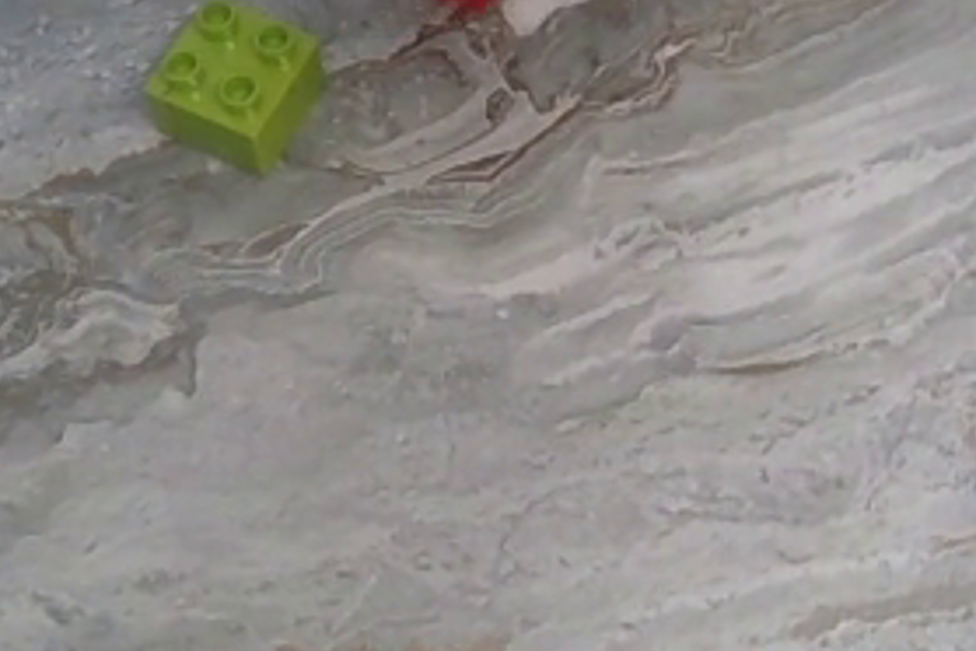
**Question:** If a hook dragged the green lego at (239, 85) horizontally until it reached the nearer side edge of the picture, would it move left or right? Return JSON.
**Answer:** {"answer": "left"}

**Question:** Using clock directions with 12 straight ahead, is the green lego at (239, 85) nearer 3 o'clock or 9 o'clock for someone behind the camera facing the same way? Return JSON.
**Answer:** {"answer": "9 o'clock"}

